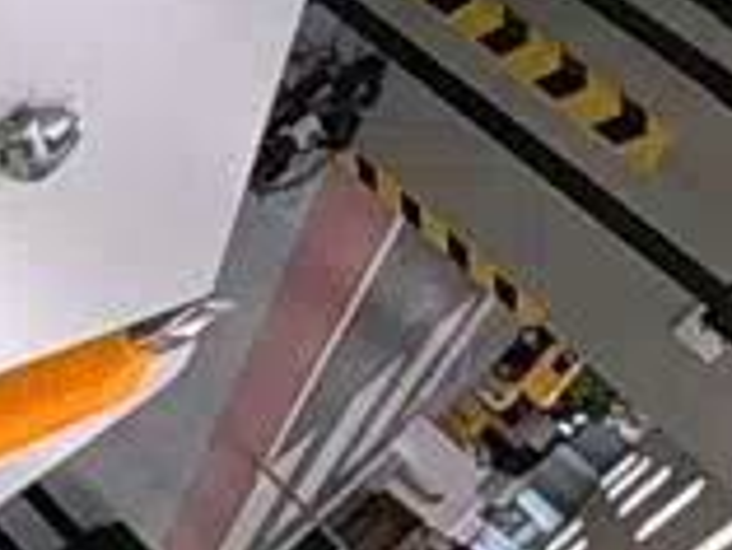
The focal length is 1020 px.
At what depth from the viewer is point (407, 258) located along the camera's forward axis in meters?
5.380

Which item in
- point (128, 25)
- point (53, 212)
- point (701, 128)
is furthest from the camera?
point (701, 128)

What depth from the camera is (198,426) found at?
15.340 feet

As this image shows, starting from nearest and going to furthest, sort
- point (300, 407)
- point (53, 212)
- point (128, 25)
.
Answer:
1. point (128, 25)
2. point (53, 212)
3. point (300, 407)

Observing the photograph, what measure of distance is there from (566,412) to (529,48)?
9019 mm

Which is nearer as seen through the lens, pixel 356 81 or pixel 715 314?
pixel 715 314

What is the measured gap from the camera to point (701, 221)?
103.43 inches

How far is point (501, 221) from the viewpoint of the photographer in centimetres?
290.6

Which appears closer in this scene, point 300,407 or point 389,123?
point 389,123

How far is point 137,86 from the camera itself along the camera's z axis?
1.877ft

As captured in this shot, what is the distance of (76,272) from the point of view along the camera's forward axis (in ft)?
2.188

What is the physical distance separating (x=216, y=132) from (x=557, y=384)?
10.336 meters

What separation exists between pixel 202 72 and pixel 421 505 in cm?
1022.2

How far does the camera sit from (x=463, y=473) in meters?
10.366

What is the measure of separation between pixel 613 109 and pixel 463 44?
43.2 cm

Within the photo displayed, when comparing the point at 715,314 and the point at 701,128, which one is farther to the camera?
the point at 701,128

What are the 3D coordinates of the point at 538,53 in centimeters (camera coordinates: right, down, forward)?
(43.6, -57.1, 267.6)

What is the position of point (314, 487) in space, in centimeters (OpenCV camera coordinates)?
(-42.9, 170.9, 809.0)

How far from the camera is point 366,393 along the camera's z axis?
6953 mm

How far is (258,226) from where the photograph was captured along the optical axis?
3.522m

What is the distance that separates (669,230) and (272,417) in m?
3.363

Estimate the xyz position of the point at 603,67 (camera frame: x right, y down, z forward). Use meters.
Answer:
(0.607, -0.537, 2.701)

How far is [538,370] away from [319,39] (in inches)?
337.68
